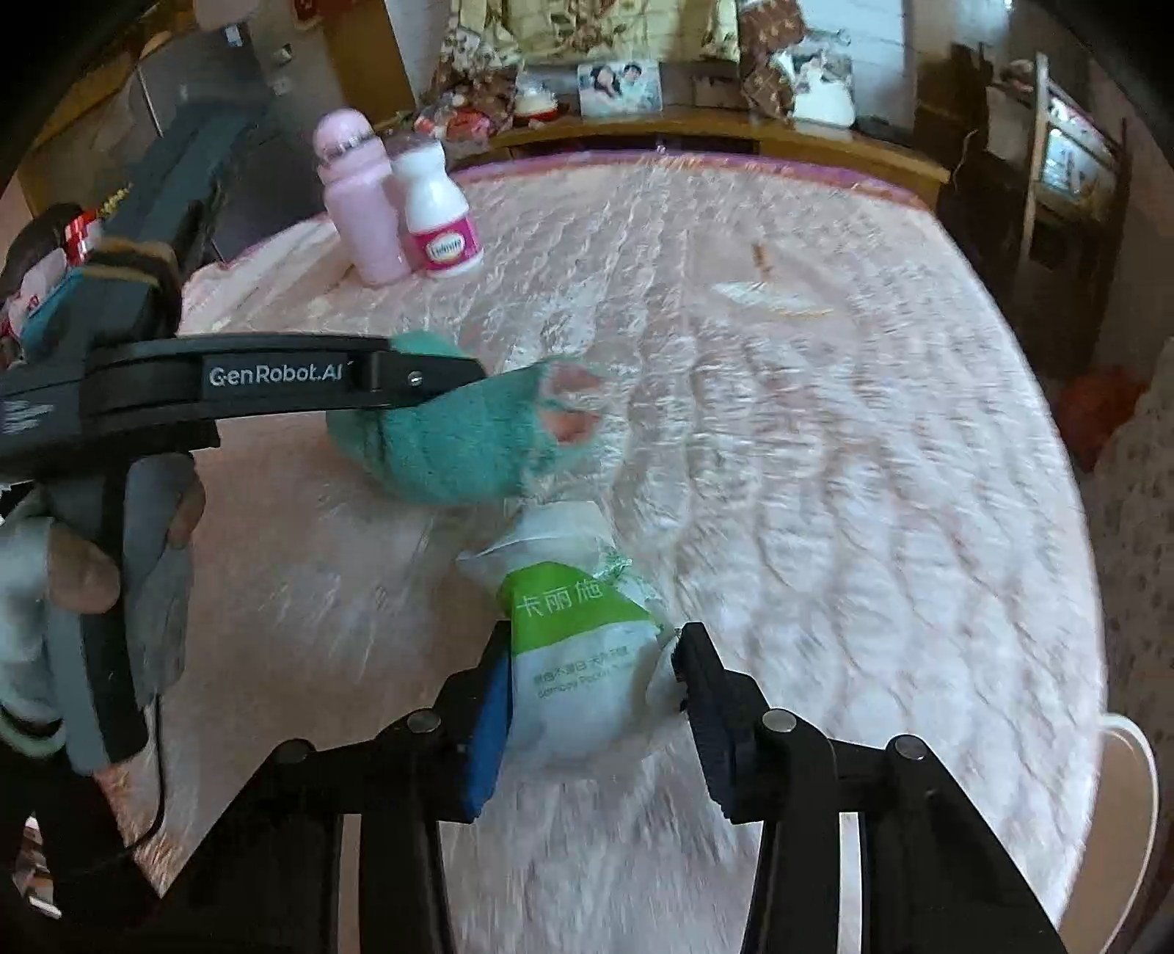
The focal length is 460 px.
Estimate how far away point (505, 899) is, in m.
0.10
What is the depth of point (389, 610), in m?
0.16
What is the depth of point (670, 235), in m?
0.29
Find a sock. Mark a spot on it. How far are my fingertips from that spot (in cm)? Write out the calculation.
Where the fingertips would meet: at (594, 646), depth ≈ 12.9 cm
Sock: at (456, 448), depth ≈ 13.4 cm
Ahead = object depth - fingertip depth = 13.4 - 12.9 = 0.5 cm
Right of the fingertips ≈ -4.2 cm
Down from the fingertips ≈ -5.9 cm
Total distance = √(ahead² + right² + down²) = √(0.5² + (-4.2)² + (-5.9)²) = 7.3 cm
